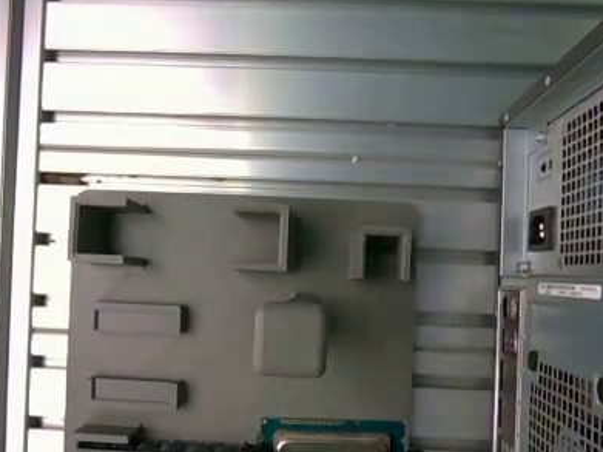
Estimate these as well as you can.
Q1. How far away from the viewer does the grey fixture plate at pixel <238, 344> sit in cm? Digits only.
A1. 37.9

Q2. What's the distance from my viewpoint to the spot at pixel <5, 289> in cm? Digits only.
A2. 39.9

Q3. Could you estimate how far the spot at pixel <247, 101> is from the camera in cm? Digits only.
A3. 40.0

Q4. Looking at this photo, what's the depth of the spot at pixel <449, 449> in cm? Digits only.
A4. 37.3

